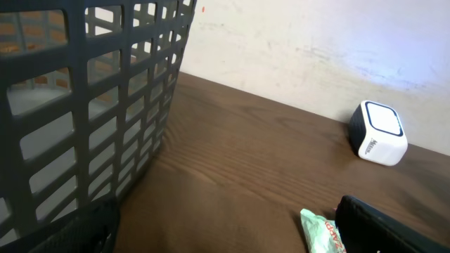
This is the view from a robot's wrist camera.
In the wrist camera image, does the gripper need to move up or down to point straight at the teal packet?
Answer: Down.
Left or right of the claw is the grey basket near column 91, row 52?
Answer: Left.
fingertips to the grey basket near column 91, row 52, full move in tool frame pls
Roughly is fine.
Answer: Left: 0.06 m, then up: 0.06 m, then forward: 0.04 m.
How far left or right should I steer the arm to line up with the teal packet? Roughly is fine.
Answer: Right: 0.11 m.
